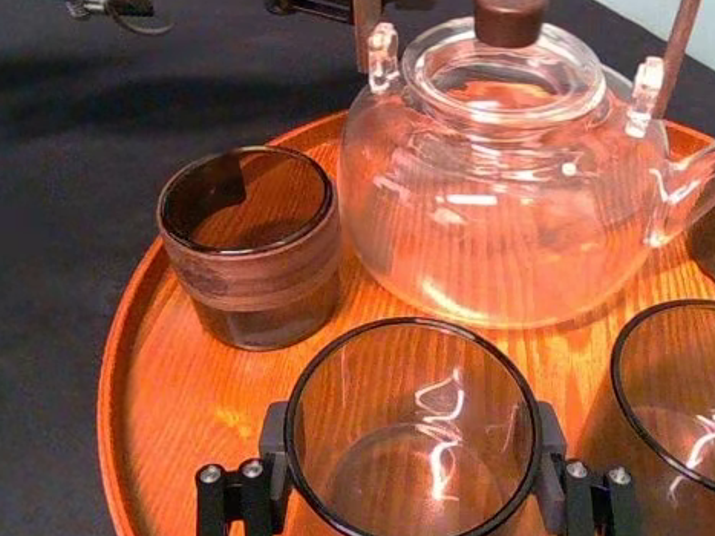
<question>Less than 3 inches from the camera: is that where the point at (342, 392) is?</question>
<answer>no</answer>
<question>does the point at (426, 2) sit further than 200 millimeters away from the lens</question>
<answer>yes</answer>
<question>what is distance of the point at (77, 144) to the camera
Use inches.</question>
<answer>15.3 inches</answer>
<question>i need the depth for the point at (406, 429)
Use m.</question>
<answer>0.202 meters</answer>
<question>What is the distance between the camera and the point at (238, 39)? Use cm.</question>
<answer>48.9 centimeters</answer>
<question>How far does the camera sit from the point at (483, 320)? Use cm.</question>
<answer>24.3 centimeters</answer>
